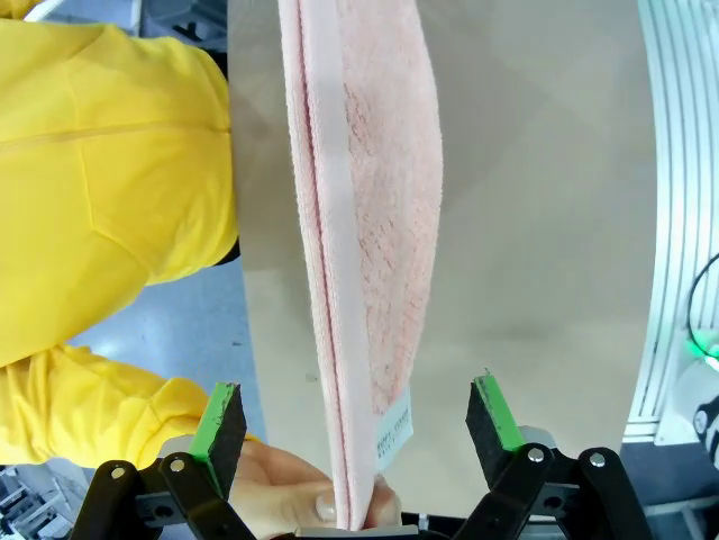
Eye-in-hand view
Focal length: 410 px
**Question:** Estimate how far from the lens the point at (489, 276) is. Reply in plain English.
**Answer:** The distance between the lens and the point at (489, 276) is 511 millimeters.

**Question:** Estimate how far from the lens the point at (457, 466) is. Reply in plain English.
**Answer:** The distance between the lens and the point at (457, 466) is 589 millimeters.

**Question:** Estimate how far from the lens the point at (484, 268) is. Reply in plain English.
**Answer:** The distance between the lens and the point at (484, 268) is 510 millimeters.

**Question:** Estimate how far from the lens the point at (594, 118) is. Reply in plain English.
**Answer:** The distance between the lens and the point at (594, 118) is 422 millimeters.

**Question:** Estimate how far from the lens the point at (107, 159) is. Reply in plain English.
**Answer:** The distance between the lens and the point at (107, 159) is 404 millimeters.

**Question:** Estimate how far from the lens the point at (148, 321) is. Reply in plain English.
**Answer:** The distance between the lens and the point at (148, 321) is 1913 millimeters.

